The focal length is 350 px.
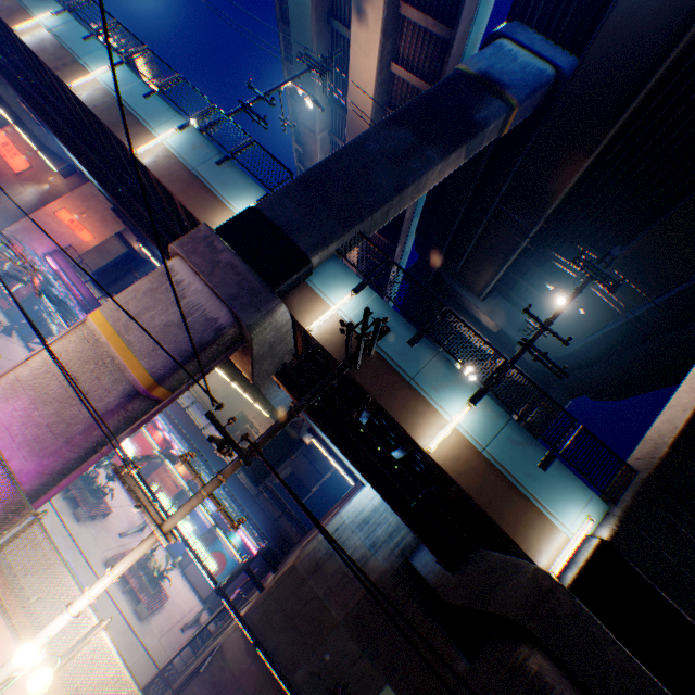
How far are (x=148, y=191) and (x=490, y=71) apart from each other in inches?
648

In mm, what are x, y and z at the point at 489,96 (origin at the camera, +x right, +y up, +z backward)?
(5735, 10173, -14062)

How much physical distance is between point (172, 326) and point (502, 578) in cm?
1154

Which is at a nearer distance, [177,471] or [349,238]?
[349,238]

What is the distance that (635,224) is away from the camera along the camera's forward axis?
17.2 metres

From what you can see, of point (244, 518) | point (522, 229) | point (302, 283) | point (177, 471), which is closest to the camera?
point (244, 518)

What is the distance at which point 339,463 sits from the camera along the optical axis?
28.6 meters

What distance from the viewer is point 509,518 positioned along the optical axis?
9.23 metres

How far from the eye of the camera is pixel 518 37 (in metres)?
15.2

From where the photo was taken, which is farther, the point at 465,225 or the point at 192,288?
the point at 465,225

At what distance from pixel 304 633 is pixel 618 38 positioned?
2654 centimetres

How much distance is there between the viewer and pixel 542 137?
16.4m

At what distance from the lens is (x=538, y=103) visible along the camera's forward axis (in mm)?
15359

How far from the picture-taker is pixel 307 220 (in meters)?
11.6

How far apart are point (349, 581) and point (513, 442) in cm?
1131

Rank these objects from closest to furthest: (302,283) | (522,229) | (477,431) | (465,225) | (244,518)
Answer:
(244,518)
(477,431)
(302,283)
(522,229)
(465,225)

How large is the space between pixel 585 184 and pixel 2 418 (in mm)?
25023

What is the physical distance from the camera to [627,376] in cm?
2042

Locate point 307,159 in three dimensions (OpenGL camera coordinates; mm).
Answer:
(-3491, 16596, -30609)

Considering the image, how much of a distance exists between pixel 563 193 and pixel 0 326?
134ft

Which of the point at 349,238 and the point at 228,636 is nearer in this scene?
the point at 349,238

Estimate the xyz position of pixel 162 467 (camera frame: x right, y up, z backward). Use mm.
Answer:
(-15310, -9922, -28734)

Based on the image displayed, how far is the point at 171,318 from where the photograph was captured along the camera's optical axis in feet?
33.4
